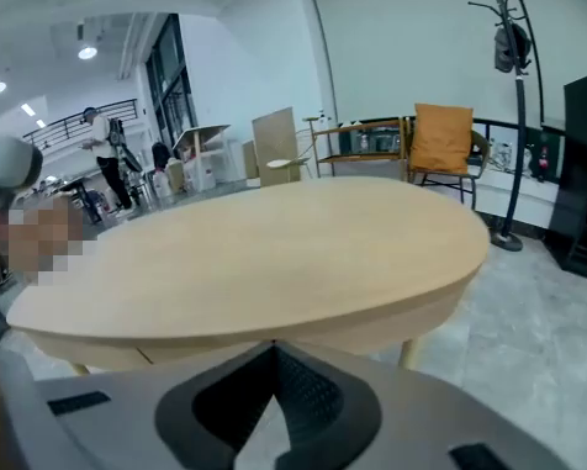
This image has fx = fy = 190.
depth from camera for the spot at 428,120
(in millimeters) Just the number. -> 991
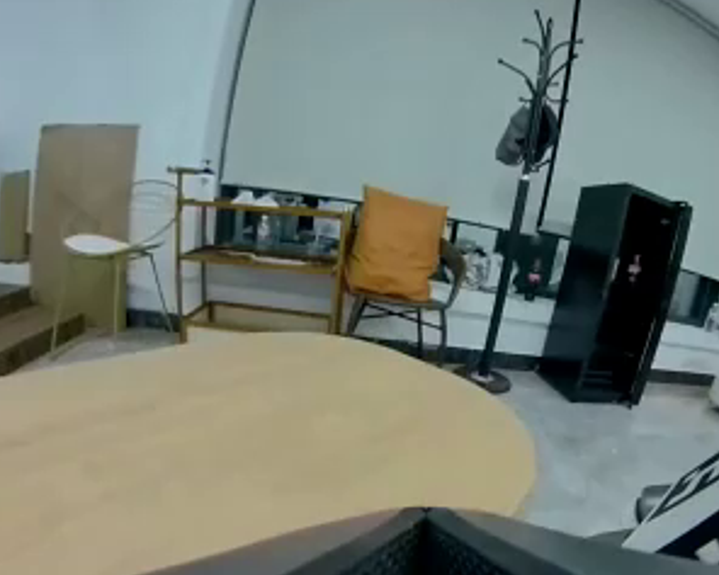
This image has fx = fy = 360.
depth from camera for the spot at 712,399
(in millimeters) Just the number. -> 1517
